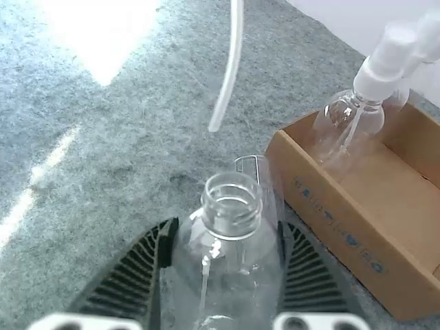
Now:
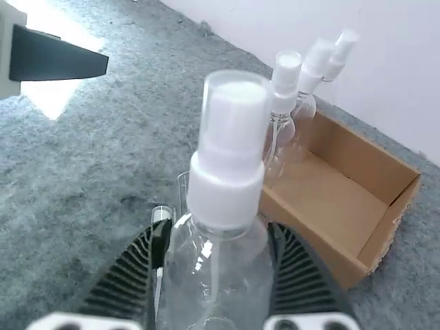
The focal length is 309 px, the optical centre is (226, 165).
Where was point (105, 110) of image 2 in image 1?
[159, 76]
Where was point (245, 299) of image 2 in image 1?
moved
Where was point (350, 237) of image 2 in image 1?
[423, 249]
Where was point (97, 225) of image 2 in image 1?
[144, 203]
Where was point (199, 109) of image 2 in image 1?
[259, 83]
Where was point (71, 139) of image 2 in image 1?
[123, 106]
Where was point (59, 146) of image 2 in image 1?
[110, 112]
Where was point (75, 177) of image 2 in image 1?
[124, 147]
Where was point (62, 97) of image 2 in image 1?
[117, 60]
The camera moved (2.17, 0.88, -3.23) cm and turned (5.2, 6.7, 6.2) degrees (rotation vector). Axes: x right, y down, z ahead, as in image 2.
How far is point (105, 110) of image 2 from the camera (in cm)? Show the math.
Same point in image 1: (159, 76)
Lens distortion: small
Corrected for the turn = (159, 76) rotated by (-5.2, -6.7, -6.2) degrees = (114, 113)
Disparity in x = 114 - 105 = 9 px, too small to triangulate
Depth ≈ 36.2 cm
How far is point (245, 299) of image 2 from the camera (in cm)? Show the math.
Same point in image 1: it moved, so can't triangulate
Depth ≈ 11.9 cm
